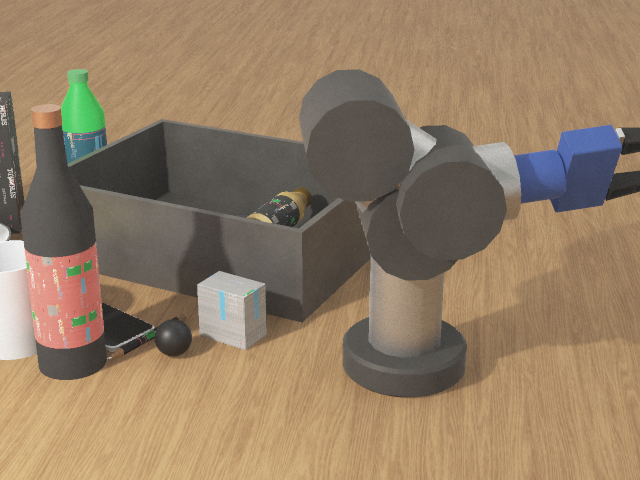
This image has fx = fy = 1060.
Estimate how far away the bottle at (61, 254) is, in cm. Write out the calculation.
Physical span ~ 30.5 cm
Opposite edges: (43, 105), (76, 378)
Span in the image = sqrt((76 - 43)**2 + (378 - 105)**2) = 275 px
Depth = focal length * physical span / span in the image = 1060 * 30.5 / 275 = 117.6 cm
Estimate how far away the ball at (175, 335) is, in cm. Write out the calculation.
Physical span ~ 4.2 cm
Opposite edges: (156, 345), (189, 329)
Span in the image = sqrt((189 - 156)**2 + (345 - 329)**2) = 37 px
Depth = focal length * physical span / span in the image = 1060 * 4.2 / 37 = 120.3 cm
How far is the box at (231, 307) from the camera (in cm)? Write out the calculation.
Physical span ~ 8.4 cm
Opposite edges: (231, 274), (231, 345)
Span in the image = 345 - 274 = 71 px
Depth = focal length * physical span / span in the image = 1060 * 8.4 / 71 = 125.4 cm
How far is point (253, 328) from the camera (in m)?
1.24
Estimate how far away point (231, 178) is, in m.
1.63
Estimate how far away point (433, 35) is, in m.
2.71
